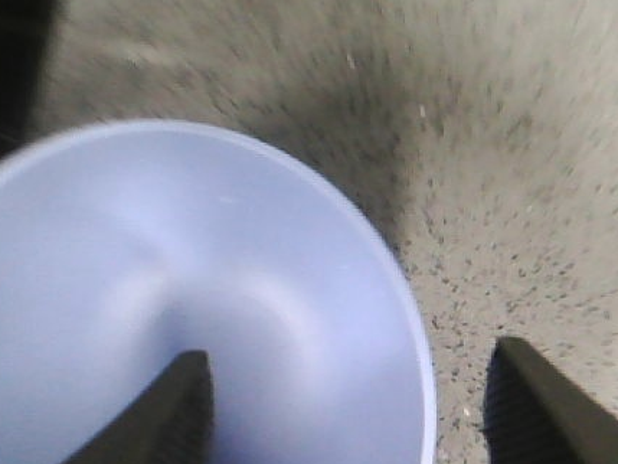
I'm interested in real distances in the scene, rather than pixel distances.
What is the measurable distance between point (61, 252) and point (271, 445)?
9.3 centimetres

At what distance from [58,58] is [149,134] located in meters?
0.111

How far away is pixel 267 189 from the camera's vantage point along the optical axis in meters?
0.201

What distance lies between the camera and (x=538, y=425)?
0.295ft

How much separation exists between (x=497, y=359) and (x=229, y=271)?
0.148 metres

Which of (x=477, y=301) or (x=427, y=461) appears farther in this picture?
(x=477, y=301)

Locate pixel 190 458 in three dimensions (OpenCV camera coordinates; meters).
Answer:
(-0.016, 0.031, 0.100)

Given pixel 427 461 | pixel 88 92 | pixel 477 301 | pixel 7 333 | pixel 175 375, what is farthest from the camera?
pixel 88 92

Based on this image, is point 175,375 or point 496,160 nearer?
point 175,375

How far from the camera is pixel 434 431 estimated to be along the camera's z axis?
0.568 ft

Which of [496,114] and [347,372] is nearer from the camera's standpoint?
[347,372]

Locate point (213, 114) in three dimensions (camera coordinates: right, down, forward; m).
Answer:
(-0.036, -0.044, 0.266)

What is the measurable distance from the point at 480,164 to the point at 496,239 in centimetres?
2.7

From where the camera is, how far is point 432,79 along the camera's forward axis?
0.255 m

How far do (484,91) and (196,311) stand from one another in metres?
0.129

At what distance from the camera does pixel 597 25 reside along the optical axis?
0.814 feet

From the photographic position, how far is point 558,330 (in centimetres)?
23.8

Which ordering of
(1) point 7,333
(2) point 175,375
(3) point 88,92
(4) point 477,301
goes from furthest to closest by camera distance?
(3) point 88,92, (4) point 477,301, (1) point 7,333, (2) point 175,375

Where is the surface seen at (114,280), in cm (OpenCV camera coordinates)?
(-6.5, 1.6, 24.4)

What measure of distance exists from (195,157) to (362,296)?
6.2 cm

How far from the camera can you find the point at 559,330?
238 mm

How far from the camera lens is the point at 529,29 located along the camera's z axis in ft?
0.826

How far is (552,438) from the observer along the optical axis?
0.085 meters
